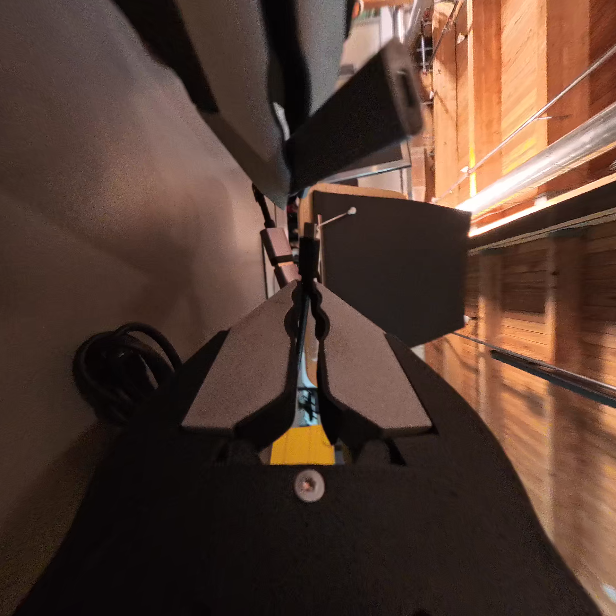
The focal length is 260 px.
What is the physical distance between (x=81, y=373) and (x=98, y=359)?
0.41 inches

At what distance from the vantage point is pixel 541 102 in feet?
8.715

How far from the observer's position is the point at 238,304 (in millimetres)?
312

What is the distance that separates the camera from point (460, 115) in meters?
4.815

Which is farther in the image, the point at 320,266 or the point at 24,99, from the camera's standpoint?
the point at 320,266

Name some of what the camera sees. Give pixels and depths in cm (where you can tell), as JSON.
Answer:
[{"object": "black USB-C cable", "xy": [308, 253]}, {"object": "hub", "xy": [360, 120], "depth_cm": 7.7}]

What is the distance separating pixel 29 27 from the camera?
0.100m

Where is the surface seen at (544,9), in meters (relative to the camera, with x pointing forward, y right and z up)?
(2.527, 2.317, 2.916)

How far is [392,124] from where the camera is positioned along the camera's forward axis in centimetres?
7.0

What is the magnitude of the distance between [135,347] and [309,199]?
33.6 cm

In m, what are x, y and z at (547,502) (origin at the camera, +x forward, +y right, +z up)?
(2.928, 2.710, -2.208)

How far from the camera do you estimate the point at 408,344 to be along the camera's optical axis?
20.78 inches

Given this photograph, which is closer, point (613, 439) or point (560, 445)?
point (613, 439)

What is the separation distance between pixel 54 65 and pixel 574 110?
4108 mm

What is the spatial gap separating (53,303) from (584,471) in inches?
174.24

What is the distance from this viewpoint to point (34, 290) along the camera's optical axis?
0.097 meters

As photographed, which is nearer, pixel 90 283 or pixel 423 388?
pixel 423 388

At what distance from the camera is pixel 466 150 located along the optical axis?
15.374ft
